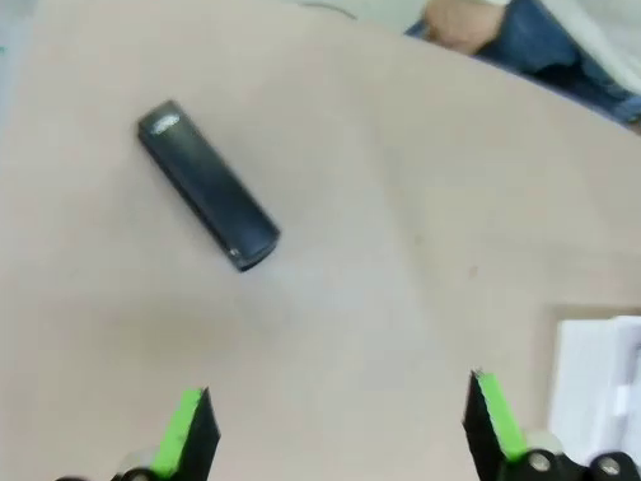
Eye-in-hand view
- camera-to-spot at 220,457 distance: 30.1 cm
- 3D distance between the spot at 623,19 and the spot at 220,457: 55.9 cm
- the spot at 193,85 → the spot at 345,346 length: 22.0 cm
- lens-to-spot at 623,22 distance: 37.4 cm
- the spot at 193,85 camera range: 31.0 cm
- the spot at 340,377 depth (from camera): 32.9 cm
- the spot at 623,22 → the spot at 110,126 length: 49.7 cm
